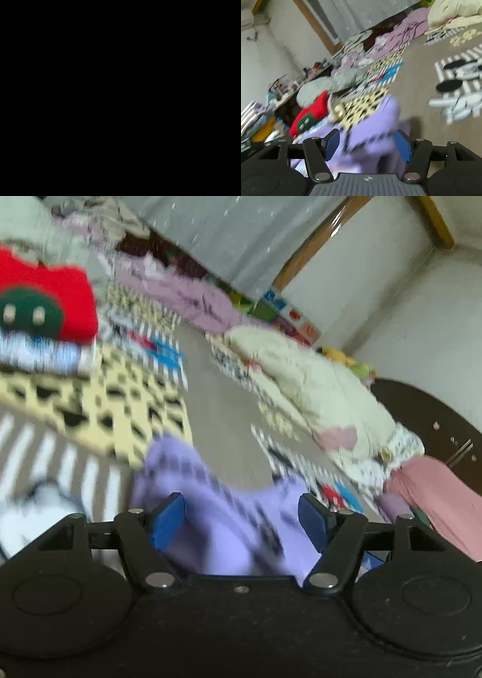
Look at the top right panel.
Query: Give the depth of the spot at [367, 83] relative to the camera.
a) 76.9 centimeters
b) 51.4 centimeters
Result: a
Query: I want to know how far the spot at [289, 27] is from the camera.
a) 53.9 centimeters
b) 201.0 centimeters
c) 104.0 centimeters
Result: b
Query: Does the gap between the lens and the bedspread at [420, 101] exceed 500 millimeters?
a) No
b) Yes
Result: a
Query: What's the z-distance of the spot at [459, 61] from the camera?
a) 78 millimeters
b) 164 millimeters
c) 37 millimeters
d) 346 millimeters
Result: d
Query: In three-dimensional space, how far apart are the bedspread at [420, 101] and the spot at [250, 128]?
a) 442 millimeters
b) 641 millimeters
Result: b
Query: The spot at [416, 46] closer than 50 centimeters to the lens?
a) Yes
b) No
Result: b
